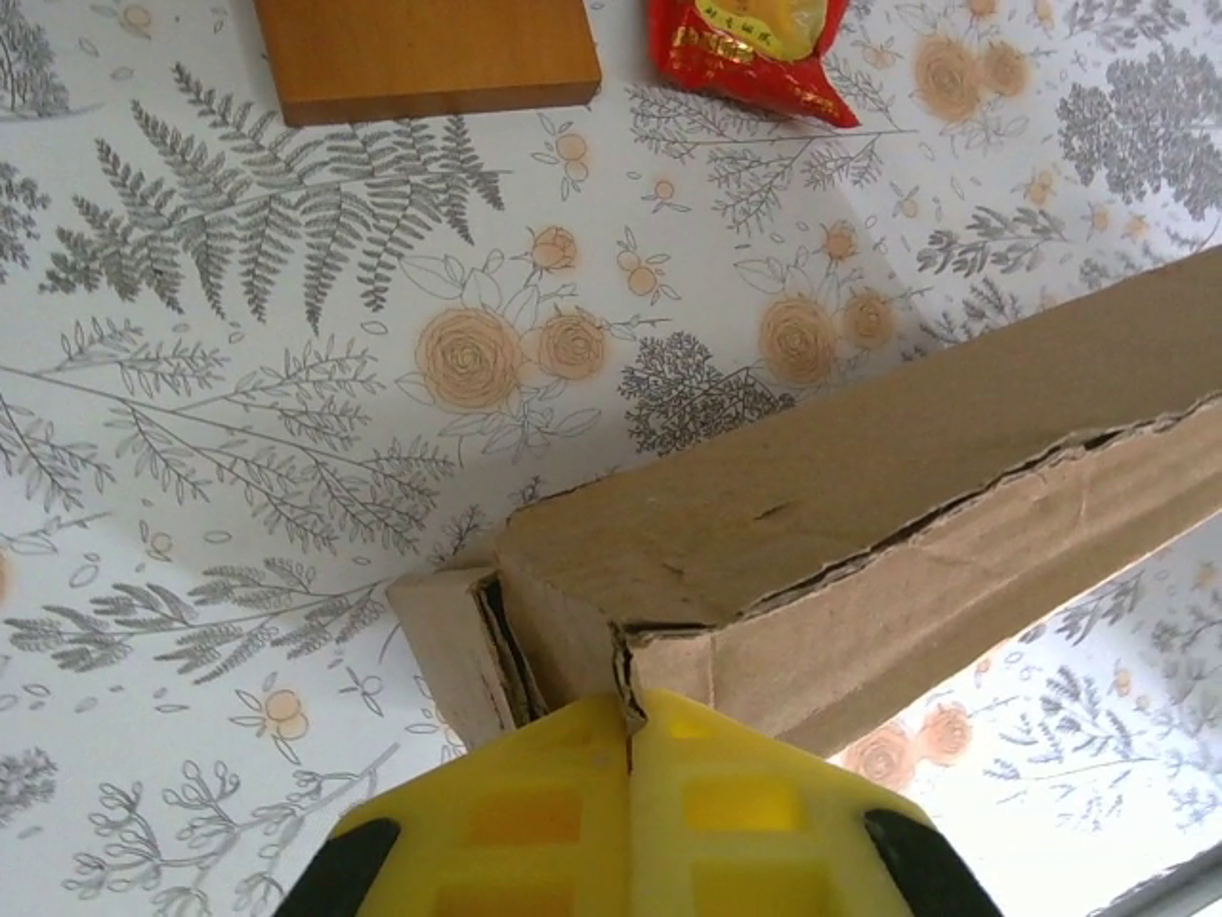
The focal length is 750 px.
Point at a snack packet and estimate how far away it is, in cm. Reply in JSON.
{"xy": [753, 52], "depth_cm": 30.7}
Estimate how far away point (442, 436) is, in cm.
27.7
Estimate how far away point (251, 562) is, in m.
0.252
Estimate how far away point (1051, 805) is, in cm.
36.6
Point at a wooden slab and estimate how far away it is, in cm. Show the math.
Pixel: (350, 58)
Endpoints: (272, 63), (596, 63)
Apparent size = 596 - 272 = 324 px
True size ≈ 11.8 cm
Distance from the camera = focal length · true size / apparent size = 750 · 11.8 / 324 = 27.3 cm
